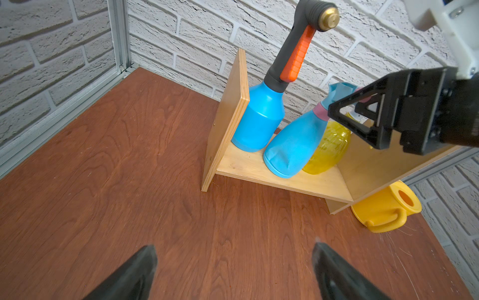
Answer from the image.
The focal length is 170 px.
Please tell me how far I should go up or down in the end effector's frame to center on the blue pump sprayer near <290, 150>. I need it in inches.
It's 1.9 inches down.

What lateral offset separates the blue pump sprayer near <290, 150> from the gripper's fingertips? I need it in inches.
Should be 4.0 inches right.

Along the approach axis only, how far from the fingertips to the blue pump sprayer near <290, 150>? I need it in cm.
Close to 22.1 centimetres.

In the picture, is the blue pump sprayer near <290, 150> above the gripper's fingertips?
Yes.

